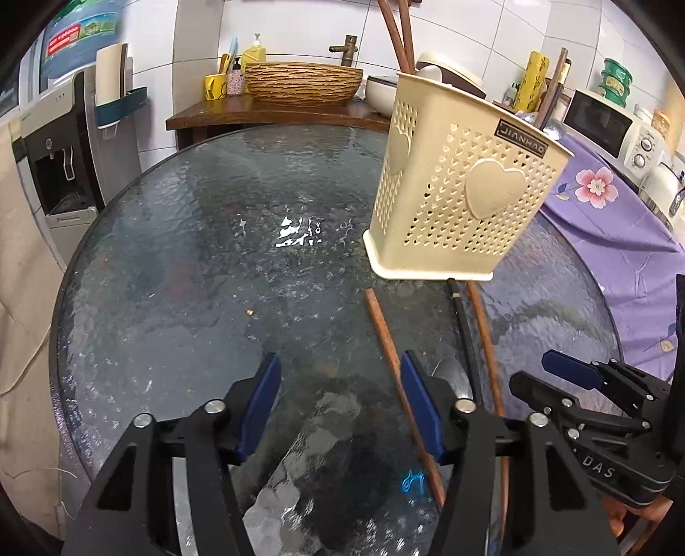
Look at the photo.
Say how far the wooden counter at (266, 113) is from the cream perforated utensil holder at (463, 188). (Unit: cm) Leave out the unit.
65.5
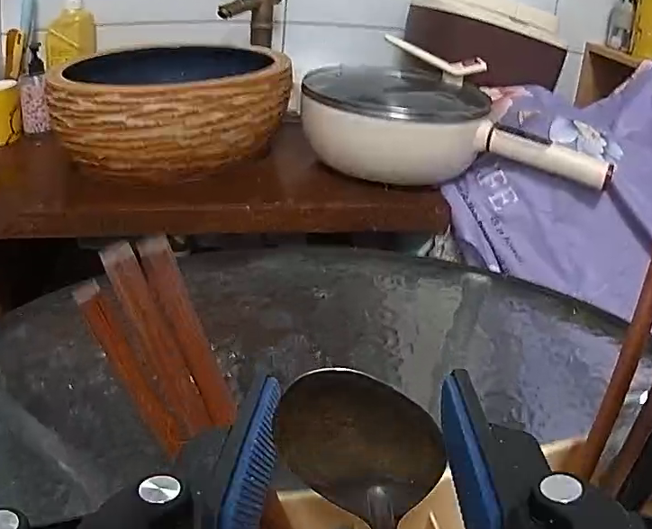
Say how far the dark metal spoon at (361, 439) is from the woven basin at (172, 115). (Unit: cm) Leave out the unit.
60.4
